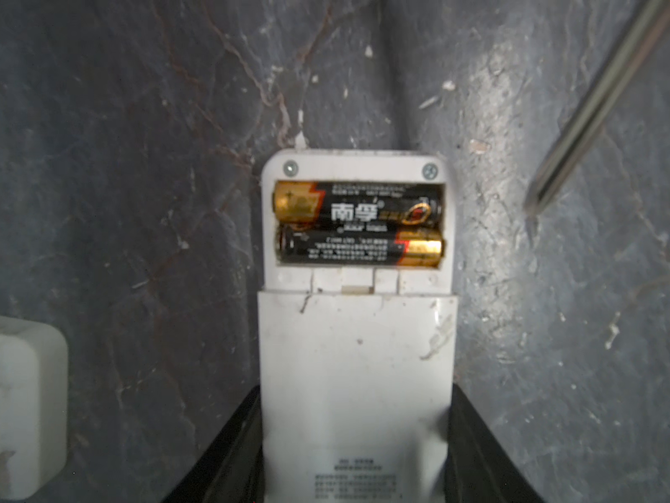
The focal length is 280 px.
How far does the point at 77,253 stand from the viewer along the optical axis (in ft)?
0.319

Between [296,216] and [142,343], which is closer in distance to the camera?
[296,216]

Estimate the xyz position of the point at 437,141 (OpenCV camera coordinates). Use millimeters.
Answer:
(32, -32, 83)

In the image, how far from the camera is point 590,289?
0.285ft

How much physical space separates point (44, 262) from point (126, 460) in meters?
0.071

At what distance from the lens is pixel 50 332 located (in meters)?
0.100

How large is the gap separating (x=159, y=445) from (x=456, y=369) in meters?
0.108

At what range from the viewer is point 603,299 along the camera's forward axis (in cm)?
8.7

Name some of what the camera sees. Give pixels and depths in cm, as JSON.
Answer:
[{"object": "batteries", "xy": [357, 224], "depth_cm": 7.3}, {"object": "remote", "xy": [355, 370], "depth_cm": 7.6}, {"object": "table", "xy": [121, 174], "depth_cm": 9.2}]

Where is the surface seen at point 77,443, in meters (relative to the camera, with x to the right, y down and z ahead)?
(-0.092, 0.064, 0.109)

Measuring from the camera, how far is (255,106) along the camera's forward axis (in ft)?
0.280

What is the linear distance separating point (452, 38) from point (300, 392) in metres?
0.103

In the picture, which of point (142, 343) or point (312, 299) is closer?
point (312, 299)

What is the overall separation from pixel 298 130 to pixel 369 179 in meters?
0.029

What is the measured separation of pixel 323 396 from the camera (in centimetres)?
7.7

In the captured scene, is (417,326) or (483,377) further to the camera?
(483,377)

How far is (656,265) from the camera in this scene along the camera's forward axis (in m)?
0.084

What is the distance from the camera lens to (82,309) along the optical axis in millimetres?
100
